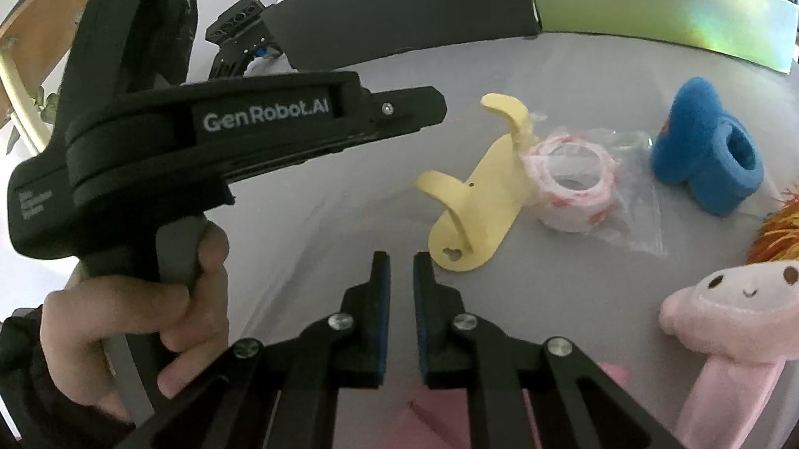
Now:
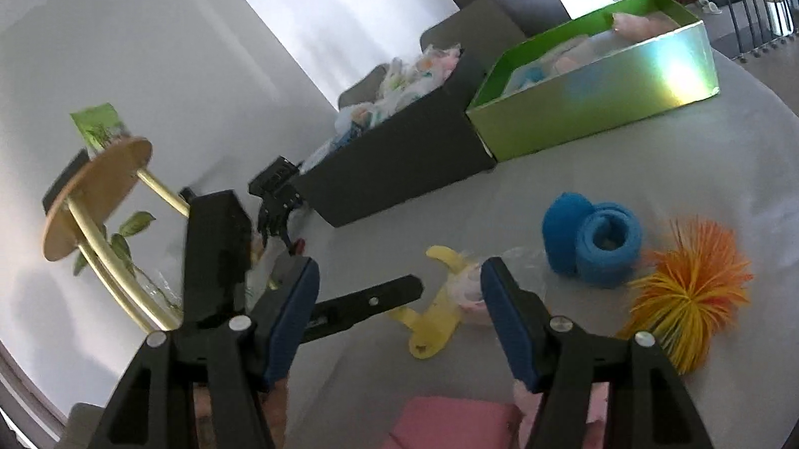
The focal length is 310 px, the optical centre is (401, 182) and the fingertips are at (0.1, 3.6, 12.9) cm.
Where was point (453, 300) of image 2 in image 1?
[532, 182]
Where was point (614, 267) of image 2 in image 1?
[745, 193]
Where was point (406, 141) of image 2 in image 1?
out of view
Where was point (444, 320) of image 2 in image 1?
[493, 212]
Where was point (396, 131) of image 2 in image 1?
out of view
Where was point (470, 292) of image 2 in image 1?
[564, 174]
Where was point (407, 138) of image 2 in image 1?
out of view
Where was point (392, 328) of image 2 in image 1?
[395, 214]
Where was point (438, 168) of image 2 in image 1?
[464, 16]
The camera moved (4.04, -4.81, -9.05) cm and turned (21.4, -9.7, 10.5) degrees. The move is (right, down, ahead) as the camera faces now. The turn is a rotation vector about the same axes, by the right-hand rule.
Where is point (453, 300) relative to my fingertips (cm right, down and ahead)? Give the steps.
Same point in image 1: (532, 182)
Lens distortion: small
Without the rotation = (532, 182) rotated by (-21.4, 9.7, -10.5) degrees = (619, 275)
Shift in x = 619 - 453 = 166 px
Pixels from centre = 619 - 401 = 218 px
Depth = (focal length · move right - pixels from centre · move ahead) / shift = (310 · 4.04 - 218 · (-9.05)) / 166 = (1252.4 - (-1972.9)) / 166 = 3225.3 / 166 = 19.4 cm
Right of the camera ≈ 3.5 cm
Down from the camera ≈ 7.9 cm
From the fingertips = (right, down, depth) - fingertips = (3.5, 7.9, 19.4) - (0.1, 3.6, 12.9) = (3.4, 4.3, 6.5) cm
Between the fingers? no
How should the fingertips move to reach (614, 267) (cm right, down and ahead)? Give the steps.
Same point in image 1: (745, 193)
Lens distortion: too large to triangulate
Depth ≈ 13.2 cm
Right of the camera ≈ 11.4 cm
Down from the camera ≈ 4.6 cm
From the fingertips = (right, down, depth) - fingertips = (11.4, 4.6, 13.2) - (0.1, 3.6, 12.9) = (11.3, 1.0, 0.3) cm
Between the fingers? no
